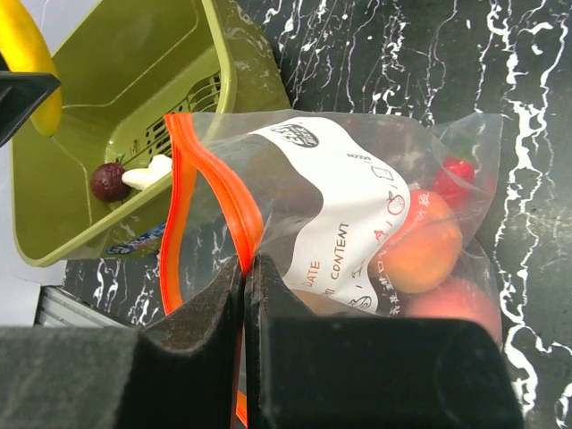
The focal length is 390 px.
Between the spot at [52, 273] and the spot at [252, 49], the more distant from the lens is the spot at [52, 273].
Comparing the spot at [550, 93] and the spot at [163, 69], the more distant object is the spot at [163, 69].
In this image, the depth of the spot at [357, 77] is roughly 44.4cm.
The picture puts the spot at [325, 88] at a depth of 46.5cm.
